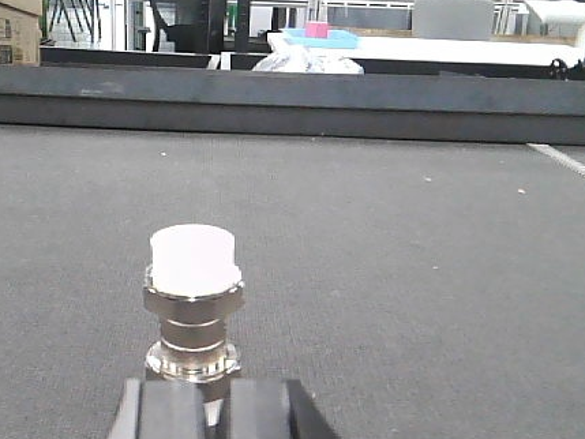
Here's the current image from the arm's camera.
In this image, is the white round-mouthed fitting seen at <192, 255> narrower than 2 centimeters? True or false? False.
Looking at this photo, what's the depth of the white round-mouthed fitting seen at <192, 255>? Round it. 31 centimeters.
